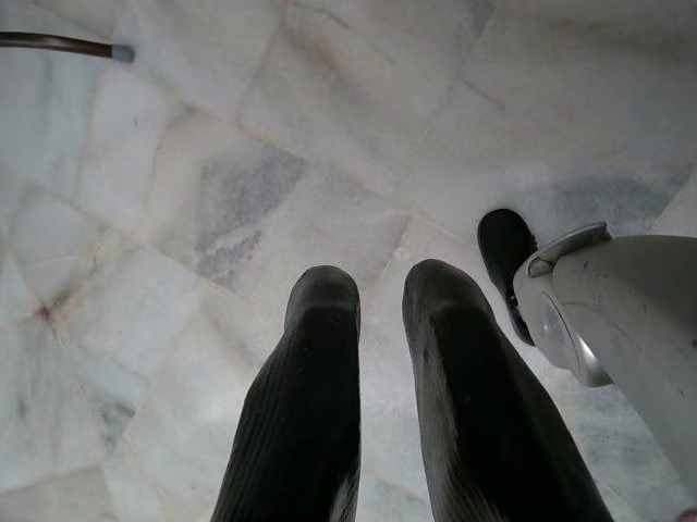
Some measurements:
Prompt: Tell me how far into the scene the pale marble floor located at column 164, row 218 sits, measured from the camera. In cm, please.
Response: 77.2 cm

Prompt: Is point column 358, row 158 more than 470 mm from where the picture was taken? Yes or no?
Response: yes

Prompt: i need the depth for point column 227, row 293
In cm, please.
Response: 75.7 cm

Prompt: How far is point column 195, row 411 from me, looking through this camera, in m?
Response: 0.810 m

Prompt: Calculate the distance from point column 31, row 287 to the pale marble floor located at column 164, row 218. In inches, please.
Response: 13.8 in

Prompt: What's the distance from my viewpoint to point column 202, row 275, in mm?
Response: 766 mm

